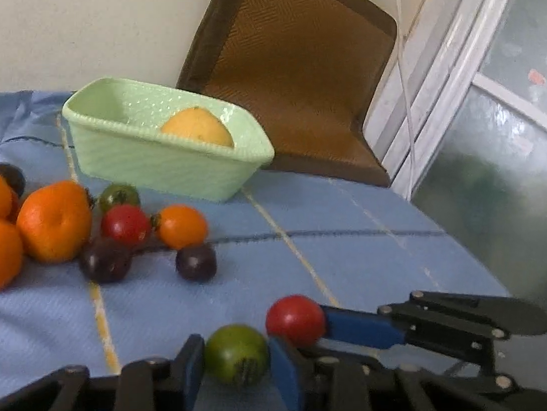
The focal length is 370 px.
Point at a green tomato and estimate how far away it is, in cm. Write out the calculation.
Pixel: (235, 353)
Opposite edges: (237, 323), (237, 386)
Apparent size = 386 - 323 = 63 px
Real size: about 2.6 cm
Depth = focal length * real size / apparent size = 370 * 2.6 / 63 = 15.3 cm
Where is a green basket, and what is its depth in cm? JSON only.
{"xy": [153, 163], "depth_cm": 26.3}
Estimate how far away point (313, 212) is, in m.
0.356
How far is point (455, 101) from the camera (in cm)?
52.5
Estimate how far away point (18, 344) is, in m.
0.138
